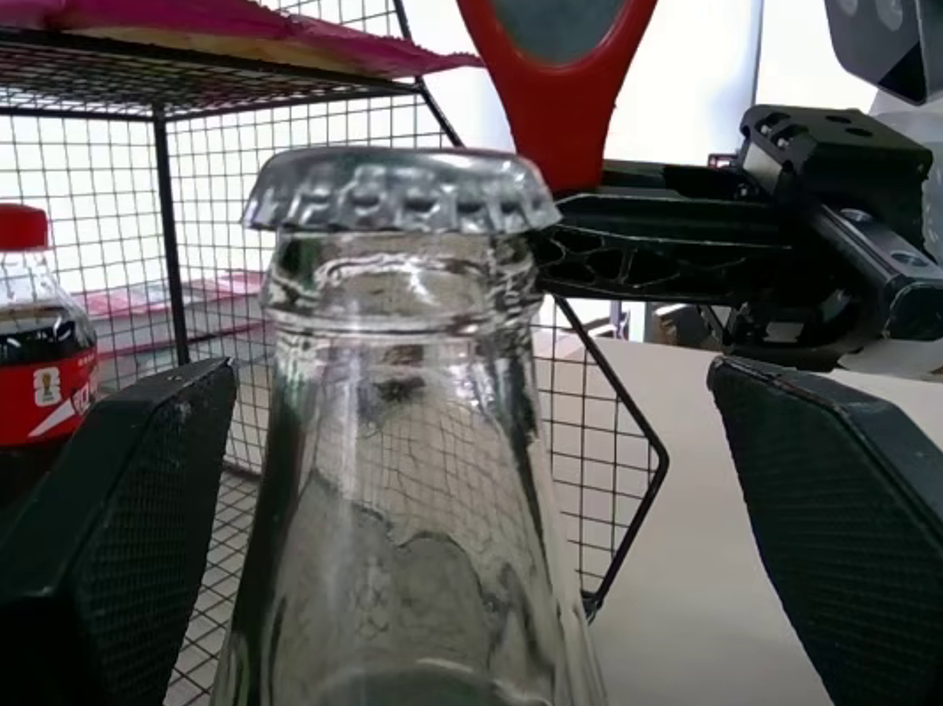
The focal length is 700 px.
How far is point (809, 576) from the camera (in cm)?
7.6
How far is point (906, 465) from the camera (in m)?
0.065
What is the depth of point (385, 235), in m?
0.076
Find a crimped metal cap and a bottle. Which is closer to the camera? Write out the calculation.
Crimped metal cap: pixel (343, 202), depth ~ 7.7 cm
Bottle: pixel (13, 348), depth ~ 27.9 cm
Compare the depths: 7.7 < 27.9
Closer: crimped metal cap
